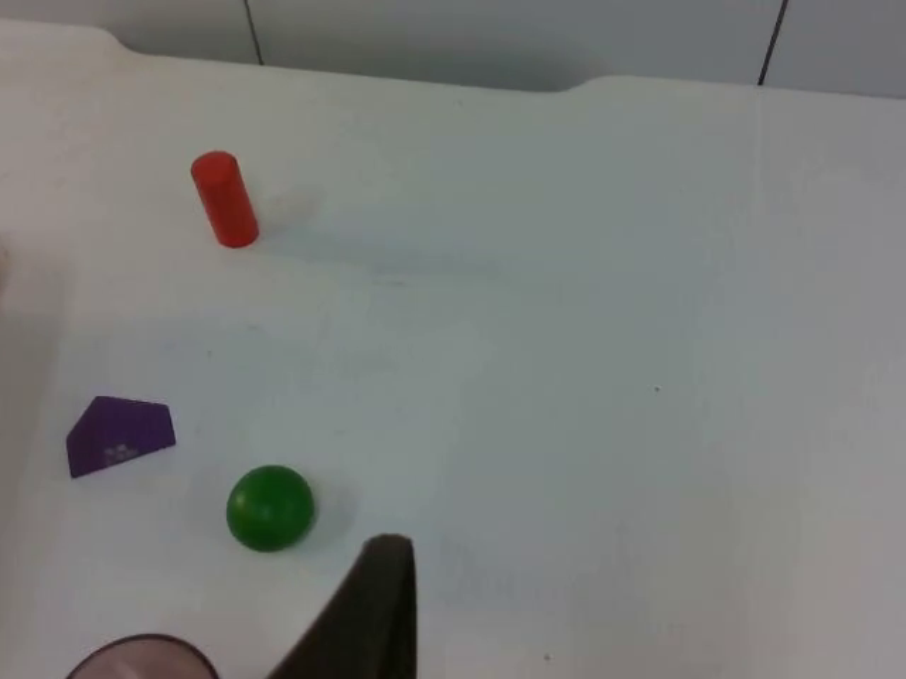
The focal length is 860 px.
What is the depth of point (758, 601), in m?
0.440
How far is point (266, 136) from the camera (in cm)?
65.7
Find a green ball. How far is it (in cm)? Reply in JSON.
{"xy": [272, 501], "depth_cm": 43.9}
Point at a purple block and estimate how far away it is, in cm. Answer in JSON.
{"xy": [118, 430], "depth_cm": 50.4}
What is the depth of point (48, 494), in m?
0.483
